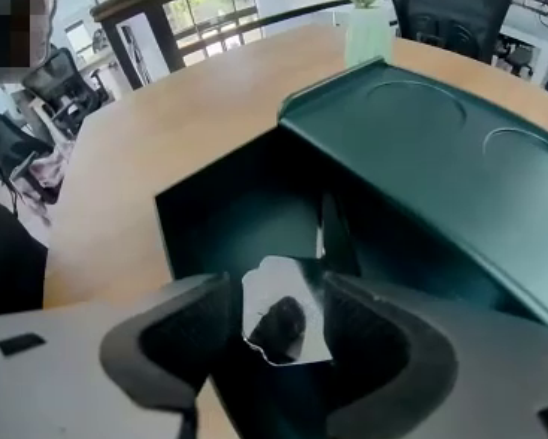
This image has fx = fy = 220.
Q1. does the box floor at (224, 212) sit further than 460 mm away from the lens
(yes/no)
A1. no

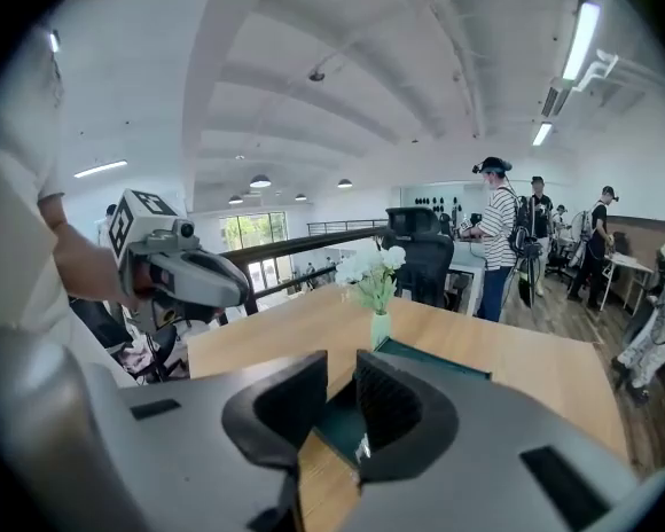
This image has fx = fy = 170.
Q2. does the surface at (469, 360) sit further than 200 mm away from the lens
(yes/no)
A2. yes

